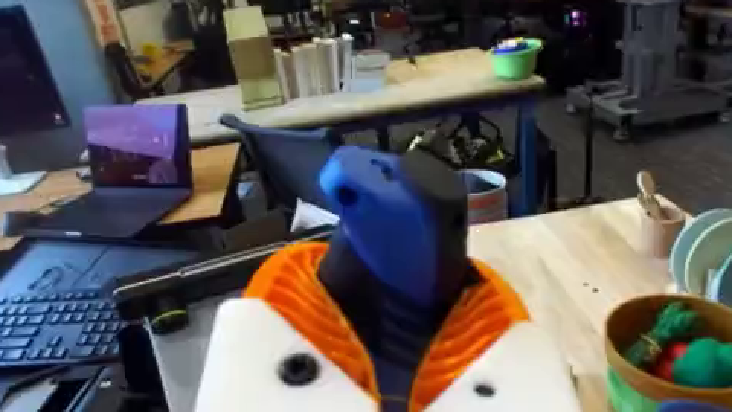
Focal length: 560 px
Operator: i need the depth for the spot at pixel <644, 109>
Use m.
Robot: approximately 3.495 meters
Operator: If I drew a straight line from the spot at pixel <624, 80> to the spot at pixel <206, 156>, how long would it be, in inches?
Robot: approximately 118.9 inches
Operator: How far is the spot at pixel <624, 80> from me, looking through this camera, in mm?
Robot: approximately 3717 millimeters
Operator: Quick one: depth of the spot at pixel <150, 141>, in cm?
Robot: approximately 154.6 centimeters
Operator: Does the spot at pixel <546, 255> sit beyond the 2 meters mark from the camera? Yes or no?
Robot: no
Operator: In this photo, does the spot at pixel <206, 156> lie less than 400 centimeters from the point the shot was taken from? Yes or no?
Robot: yes
